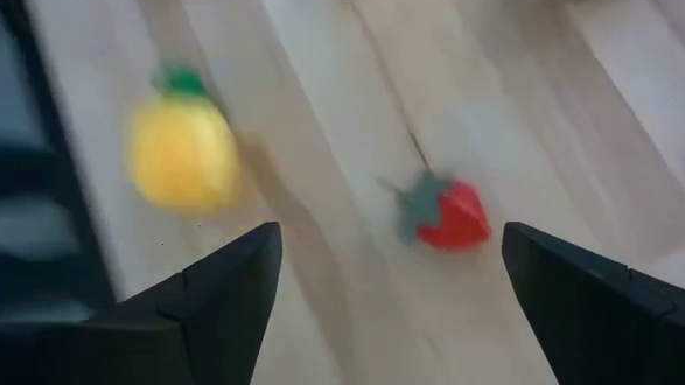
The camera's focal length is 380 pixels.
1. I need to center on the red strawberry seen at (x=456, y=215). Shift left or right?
right
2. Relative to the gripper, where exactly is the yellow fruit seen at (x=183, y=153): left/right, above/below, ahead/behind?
left 9.2 cm, up 0.5 cm, forward 6.4 cm
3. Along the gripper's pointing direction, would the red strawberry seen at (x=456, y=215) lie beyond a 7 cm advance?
no
